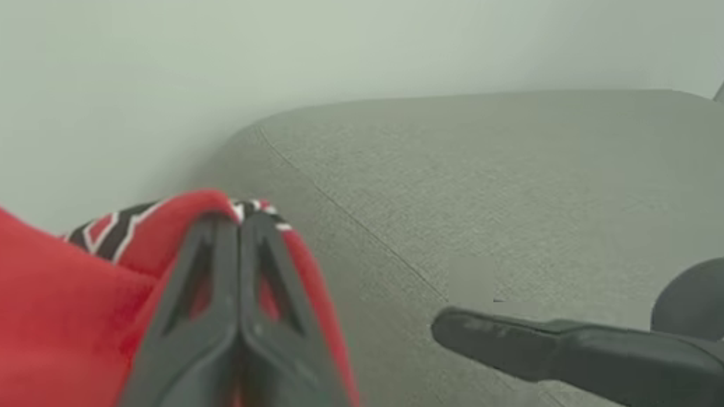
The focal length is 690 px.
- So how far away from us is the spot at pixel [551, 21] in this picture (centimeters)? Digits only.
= 104.8
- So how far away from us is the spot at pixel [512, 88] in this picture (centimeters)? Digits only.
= 108.8
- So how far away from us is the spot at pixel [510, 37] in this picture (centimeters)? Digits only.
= 99.5
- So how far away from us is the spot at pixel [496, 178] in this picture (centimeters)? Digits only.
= 69.4
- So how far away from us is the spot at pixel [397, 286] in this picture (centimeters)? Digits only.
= 52.8
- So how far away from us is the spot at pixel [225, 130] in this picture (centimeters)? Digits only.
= 71.3
